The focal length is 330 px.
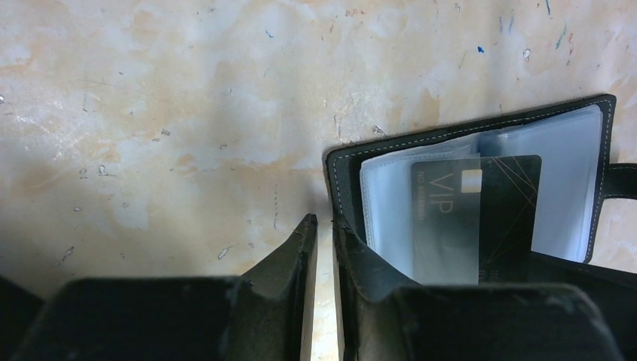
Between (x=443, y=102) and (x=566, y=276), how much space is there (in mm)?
95

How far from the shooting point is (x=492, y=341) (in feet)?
0.101

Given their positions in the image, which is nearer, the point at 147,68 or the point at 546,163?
the point at 147,68

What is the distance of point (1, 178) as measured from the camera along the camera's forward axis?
12.1 cm

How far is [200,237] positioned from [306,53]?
91 mm

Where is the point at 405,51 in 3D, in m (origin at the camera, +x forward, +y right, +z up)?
(0.139, 0.037, 0.055)

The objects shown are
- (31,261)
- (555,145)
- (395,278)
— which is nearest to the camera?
(395,278)

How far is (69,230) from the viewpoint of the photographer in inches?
5.16

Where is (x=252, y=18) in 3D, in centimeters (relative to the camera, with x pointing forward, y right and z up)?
(12.3, -2.5, 6.1)

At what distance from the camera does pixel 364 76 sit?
13.8cm

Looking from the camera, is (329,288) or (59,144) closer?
(59,144)

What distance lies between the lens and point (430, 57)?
0.142 metres

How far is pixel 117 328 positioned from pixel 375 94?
0.130 meters

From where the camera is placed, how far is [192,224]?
0.463 feet

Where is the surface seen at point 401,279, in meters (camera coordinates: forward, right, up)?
(0.080, 0.021, -0.024)

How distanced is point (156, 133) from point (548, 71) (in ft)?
0.599

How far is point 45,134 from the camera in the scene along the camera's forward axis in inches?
4.70

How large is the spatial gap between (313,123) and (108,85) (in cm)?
7.8

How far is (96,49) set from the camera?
11.5 cm

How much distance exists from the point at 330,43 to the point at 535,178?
0.106 metres

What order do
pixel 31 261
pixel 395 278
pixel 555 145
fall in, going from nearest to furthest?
pixel 395 278
pixel 31 261
pixel 555 145

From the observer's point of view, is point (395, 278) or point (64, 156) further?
point (64, 156)

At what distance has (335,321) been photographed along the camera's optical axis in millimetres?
173
